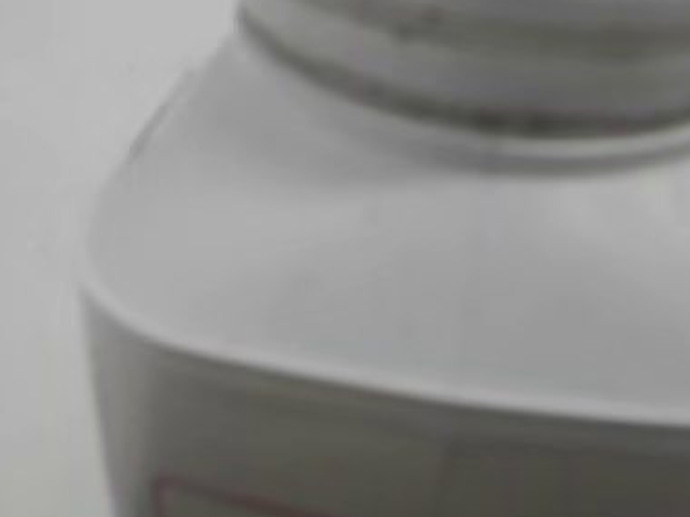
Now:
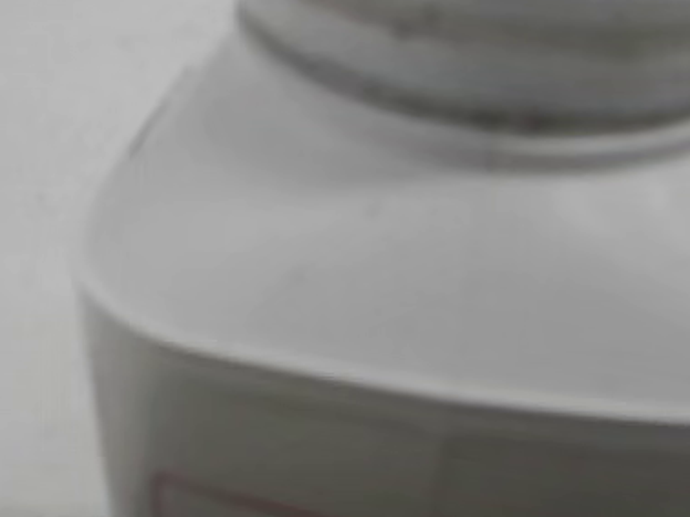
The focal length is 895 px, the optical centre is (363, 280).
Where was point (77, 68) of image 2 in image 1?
[83, 101]
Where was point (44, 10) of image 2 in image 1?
[49, 40]
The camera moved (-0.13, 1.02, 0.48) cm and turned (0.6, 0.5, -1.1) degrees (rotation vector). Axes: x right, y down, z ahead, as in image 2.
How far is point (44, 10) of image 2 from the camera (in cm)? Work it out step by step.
Match in image 1: (49, 40)
Lens distortion: small
Corrected for the turn = (49, 40) rotated by (-0.6, -0.5, 1.1) degrees = (46, 43)
Parallax in y = 43 − 10 = 33 px
Pixels from centre = 43 − 280 = -237 px
Depth = (focal length × move down − pixels from centre × move ahead) ÷ parallax = (895 × 1.02 − (-237) × 0.48) ÷ 33 = (912.9 − (-113.76)) ÷ 33 = 1026.66 ÷ 33 = 31.1 cm
